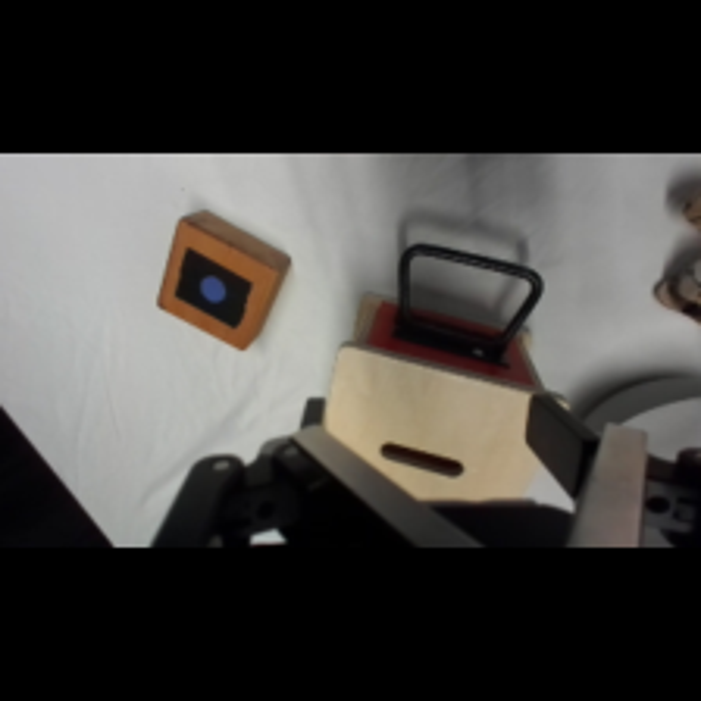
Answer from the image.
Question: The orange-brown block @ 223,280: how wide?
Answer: Just about 9.3cm.

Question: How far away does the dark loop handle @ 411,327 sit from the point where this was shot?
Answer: Looks like 29.0cm.

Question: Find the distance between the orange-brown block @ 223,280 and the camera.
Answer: 32.0cm from the camera.

